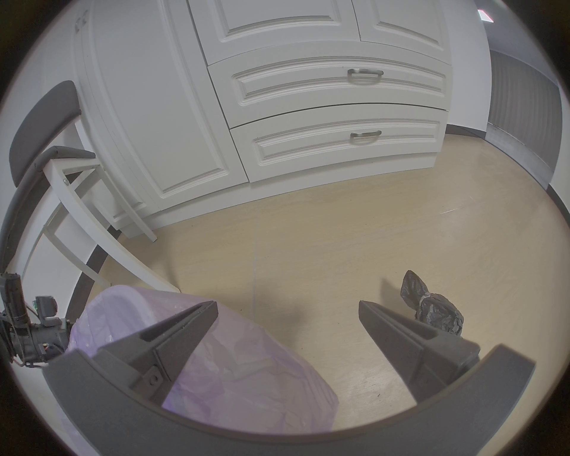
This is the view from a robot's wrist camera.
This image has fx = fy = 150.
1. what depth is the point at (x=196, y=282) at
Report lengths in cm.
36.7
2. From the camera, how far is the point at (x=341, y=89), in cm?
31.0
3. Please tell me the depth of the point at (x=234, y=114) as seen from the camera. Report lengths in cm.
34.1
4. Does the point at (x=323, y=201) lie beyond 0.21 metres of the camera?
yes
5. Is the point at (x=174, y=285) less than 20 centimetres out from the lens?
no
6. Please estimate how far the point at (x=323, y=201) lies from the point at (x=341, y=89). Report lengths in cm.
33.3
